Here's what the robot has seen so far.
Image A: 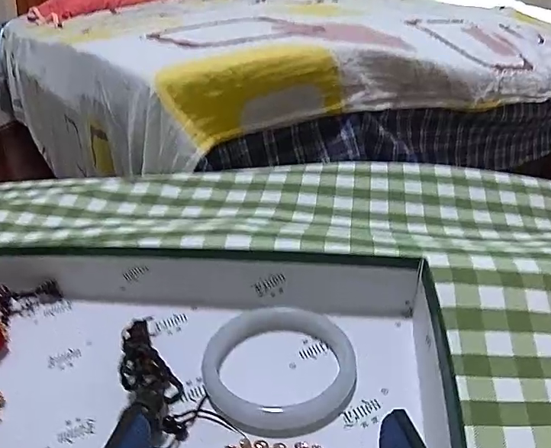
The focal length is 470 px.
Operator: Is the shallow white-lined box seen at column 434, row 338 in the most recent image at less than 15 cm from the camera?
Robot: No.
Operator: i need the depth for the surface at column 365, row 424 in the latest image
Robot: 17.9 cm.
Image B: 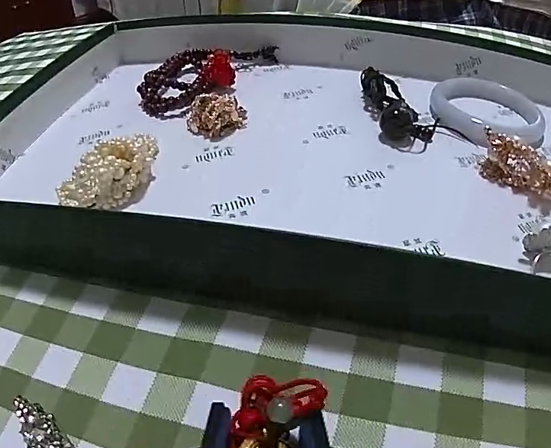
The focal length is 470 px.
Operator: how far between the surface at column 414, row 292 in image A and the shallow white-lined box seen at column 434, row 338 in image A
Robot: 4.2 cm.
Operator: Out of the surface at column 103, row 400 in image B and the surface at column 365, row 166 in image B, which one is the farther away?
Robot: The surface at column 365, row 166 in image B.
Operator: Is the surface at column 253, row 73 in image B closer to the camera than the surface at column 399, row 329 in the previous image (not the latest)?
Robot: No.
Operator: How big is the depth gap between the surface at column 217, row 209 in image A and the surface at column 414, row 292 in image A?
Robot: 14.0 cm.
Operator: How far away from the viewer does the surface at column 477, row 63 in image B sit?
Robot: 27.2 cm.
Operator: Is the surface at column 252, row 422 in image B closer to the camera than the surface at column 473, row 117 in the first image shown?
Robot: Yes.
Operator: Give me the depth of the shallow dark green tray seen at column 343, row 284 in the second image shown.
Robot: 13.6 cm.
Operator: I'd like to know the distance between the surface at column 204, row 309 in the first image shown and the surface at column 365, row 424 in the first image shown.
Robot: 10.5 cm.
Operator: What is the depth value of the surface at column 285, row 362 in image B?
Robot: 13.9 cm.
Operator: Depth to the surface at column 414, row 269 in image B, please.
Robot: 12.4 cm.
